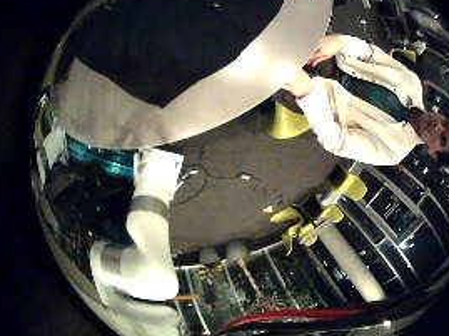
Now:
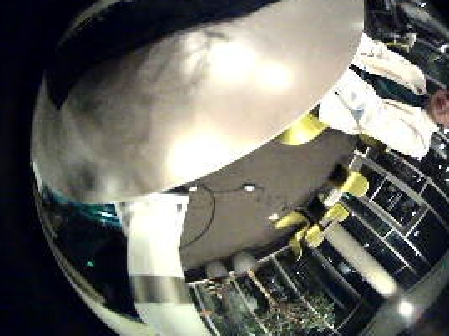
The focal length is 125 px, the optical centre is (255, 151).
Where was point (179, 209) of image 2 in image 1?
[176, 166]
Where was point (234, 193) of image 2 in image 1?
[232, 180]
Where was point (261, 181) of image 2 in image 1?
[258, 172]
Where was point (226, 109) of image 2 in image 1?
[201, 103]
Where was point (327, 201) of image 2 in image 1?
[325, 201]
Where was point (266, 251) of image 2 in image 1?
[259, 244]
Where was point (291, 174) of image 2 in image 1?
[287, 169]
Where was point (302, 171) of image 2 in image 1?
[299, 168]
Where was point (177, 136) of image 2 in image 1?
[178, 115]
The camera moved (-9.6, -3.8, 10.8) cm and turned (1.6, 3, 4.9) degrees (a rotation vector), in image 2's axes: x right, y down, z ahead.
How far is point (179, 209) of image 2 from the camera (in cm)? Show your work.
Match in image 1: (176, 166)
Lens distortion: too large to triangulate
Depth ≈ 19.9 cm
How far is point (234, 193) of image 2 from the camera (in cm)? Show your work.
Match in image 1: (232, 180)
Lens distortion: small
Corrected for the turn = (232, 180) rotated by (-1.6, -3, -4.9) degrees = (228, 186)
Shift in y = 186 − 193 = -7 px, too small to triangulate
Depth ≈ 128.0 cm
